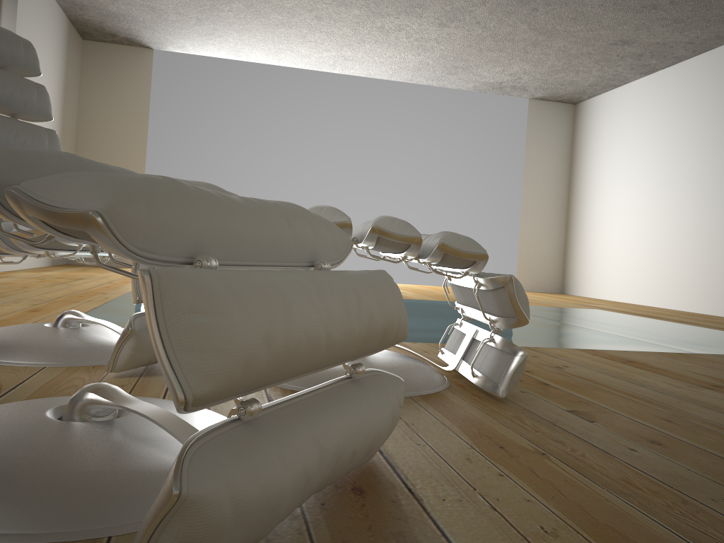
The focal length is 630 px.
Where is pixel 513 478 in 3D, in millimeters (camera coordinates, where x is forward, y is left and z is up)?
(954, -231, -343)

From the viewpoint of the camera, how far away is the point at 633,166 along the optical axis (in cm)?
684

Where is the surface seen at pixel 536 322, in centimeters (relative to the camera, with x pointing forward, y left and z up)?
(367, -103, -41)

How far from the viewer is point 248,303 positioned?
585 millimetres

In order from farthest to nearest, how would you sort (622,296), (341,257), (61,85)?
1. (622,296)
2. (61,85)
3. (341,257)

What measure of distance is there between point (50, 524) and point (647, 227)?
677 centimetres

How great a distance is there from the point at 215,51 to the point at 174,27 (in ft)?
2.32

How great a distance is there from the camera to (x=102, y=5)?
18.9ft

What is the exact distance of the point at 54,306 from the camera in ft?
9.12

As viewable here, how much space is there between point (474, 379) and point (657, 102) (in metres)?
6.02

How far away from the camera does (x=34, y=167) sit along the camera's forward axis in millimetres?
681

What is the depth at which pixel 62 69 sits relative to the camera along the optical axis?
6118 mm

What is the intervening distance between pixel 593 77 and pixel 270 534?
711 centimetres

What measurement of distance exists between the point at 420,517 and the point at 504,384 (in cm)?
72

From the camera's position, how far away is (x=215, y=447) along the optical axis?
1.92ft

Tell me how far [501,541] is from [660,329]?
346 centimetres

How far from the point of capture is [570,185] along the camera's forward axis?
8067mm

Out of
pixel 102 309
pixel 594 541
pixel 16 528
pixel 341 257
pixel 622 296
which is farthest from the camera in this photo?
pixel 622 296

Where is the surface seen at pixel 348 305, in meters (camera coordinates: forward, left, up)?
(0.78, 0.02, -0.07)

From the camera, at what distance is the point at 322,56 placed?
6.84 m

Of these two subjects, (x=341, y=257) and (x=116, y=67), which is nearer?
(x=341, y=257)

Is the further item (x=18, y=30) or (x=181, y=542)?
(x=18, y=30)

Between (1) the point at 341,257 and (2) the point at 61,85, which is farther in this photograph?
(2) the point at 61,85
